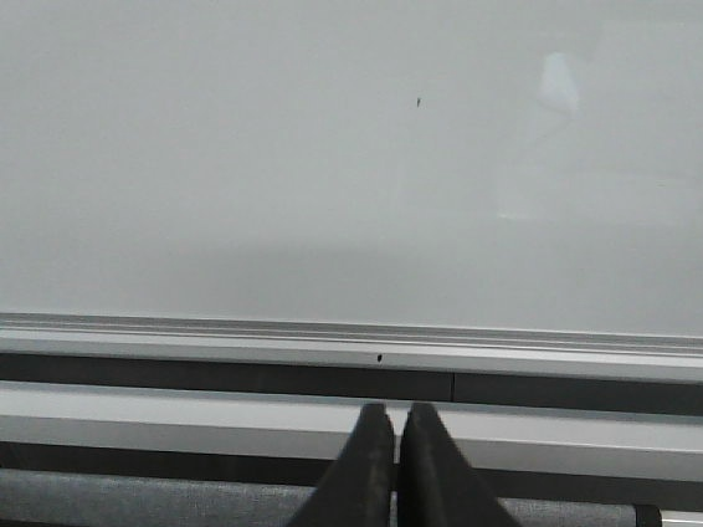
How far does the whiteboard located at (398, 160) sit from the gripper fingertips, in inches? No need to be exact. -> 5
